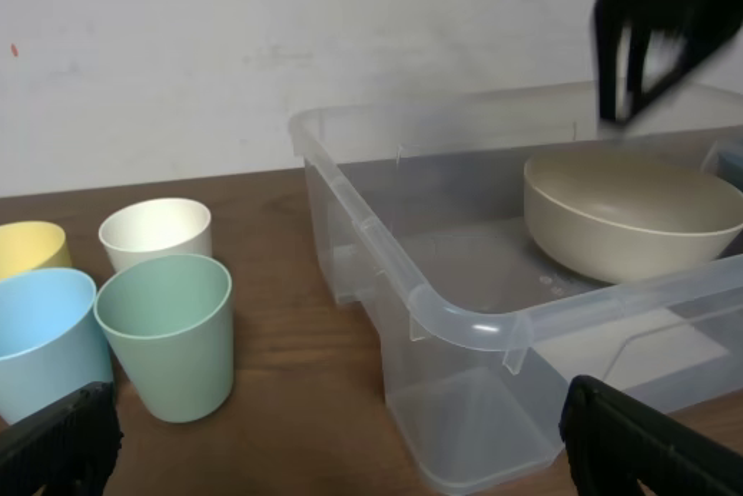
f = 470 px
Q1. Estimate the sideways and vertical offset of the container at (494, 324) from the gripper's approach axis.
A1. 5.8 cm right, then 2.6 cm down

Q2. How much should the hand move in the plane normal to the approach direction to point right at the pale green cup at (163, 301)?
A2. 11.0 cm left, then 10.1 cm down

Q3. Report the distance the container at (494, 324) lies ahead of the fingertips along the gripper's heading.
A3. 6.3 cm

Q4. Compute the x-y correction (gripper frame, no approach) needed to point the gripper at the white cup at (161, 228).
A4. 13.3 cm left, then 8.1 cm down

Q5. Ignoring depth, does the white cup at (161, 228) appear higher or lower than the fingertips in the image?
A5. higher

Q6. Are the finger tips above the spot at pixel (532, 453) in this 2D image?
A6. yes

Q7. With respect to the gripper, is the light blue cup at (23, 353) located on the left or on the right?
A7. left

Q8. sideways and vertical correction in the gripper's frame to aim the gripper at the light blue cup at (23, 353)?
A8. 15.3 cm left, then 8.0 cm down

